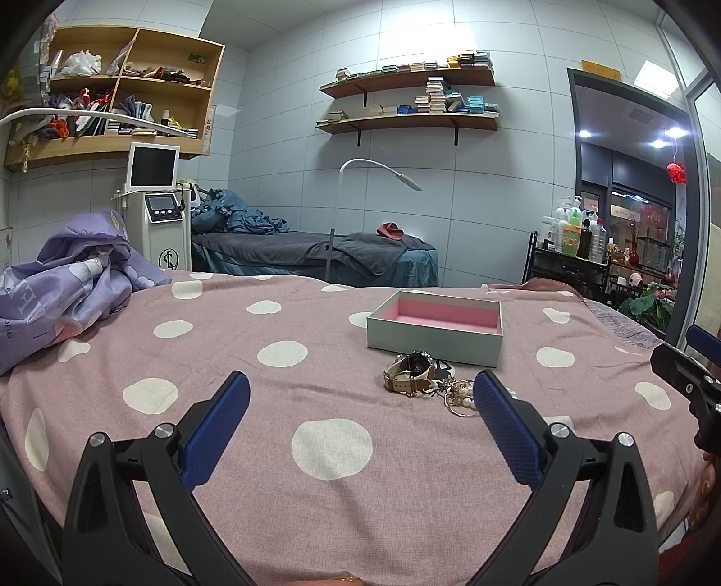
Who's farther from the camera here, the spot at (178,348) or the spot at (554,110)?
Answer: the spot at (554,110)
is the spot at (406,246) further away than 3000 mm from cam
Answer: nope
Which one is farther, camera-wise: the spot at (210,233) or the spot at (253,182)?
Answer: the spot at (253,182)
